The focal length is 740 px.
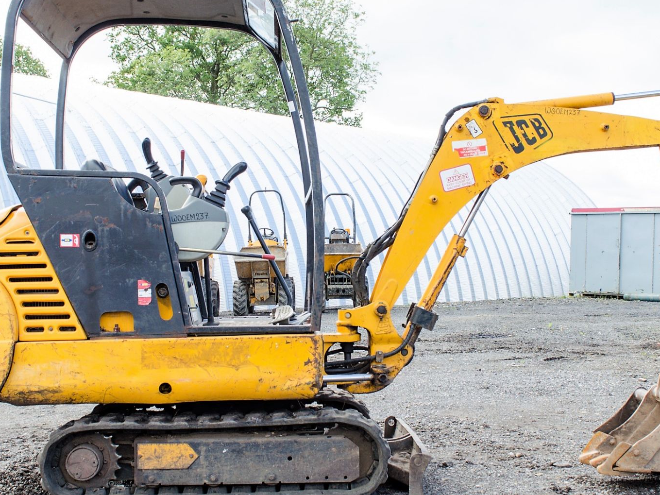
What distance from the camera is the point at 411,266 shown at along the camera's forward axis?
486cm

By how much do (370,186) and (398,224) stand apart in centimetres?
1587

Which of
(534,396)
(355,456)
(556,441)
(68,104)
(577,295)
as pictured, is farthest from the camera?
(577,295)

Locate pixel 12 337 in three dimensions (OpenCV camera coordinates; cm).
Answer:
(-179, 51, 419)

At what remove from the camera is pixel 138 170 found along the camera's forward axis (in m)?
16.7

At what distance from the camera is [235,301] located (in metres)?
14.3

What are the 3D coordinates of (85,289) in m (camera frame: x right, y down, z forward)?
(-1.39, 0.24, 4.23)

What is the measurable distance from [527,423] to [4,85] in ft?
15.9

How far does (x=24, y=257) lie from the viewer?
423 centimetres

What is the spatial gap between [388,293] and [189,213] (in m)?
1.37

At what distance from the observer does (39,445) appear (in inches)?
228

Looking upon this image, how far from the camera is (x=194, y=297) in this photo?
16.2 feet

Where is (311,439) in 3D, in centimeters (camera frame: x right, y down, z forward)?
(-11, 112, 433)

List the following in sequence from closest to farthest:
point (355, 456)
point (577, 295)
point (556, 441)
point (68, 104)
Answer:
point (355, 456) < point (556, 441) < point (68, 104) < point (577, 295)

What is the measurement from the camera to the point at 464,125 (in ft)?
15.9

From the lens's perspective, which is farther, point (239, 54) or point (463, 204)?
point (239, 54)

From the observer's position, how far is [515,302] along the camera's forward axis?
20.0 metres

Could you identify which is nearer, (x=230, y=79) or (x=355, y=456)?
(x=355, y=456)

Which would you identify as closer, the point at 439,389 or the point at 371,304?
the point at 371,304

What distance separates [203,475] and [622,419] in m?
2.90

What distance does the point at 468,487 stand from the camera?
4657 millimetres

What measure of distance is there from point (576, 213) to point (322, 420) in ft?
68.8

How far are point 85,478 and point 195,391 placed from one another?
34.1 inches
